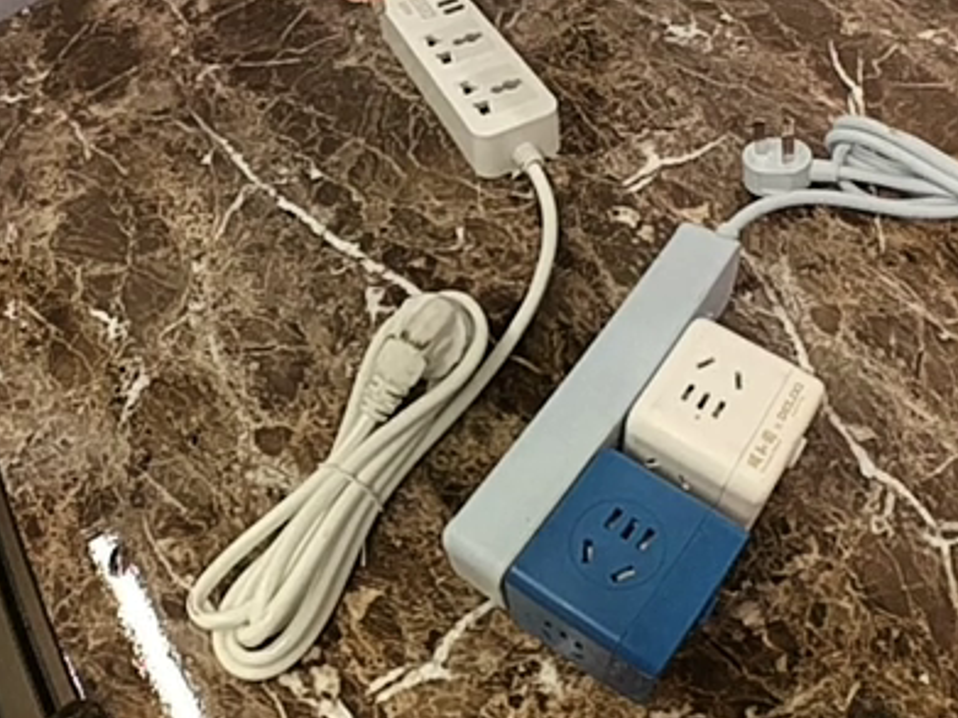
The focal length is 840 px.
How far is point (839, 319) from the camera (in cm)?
36.8
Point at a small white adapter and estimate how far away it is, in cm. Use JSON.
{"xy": [721, 420], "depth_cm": 28.4}
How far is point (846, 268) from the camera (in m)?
0.38
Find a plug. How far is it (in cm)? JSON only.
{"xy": [628, 562], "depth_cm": 25.6}
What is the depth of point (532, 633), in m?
0.30
